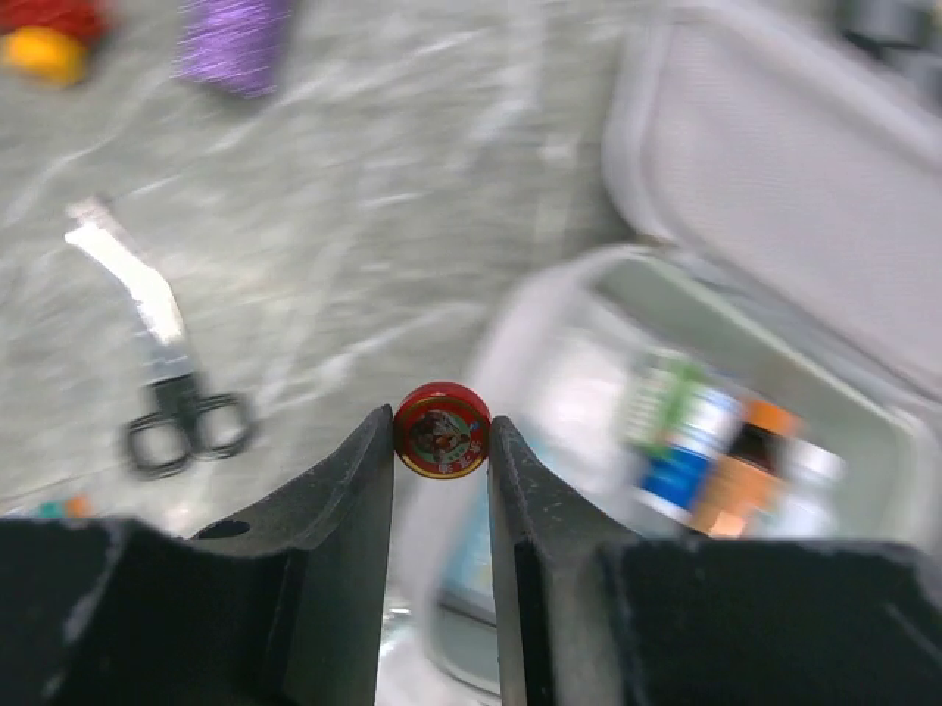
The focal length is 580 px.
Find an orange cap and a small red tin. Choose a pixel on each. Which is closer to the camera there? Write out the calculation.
Orange cap: pixel (763, 415), depth ≈ 35.1 cm
Small red tin: pixel (443, 419), depth ≈ 14.6 cm
Depths: 14.6 < 35.1
Answer: small red tin
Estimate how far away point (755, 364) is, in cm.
33.8
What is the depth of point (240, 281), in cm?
30.4
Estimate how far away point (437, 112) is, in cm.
33.3
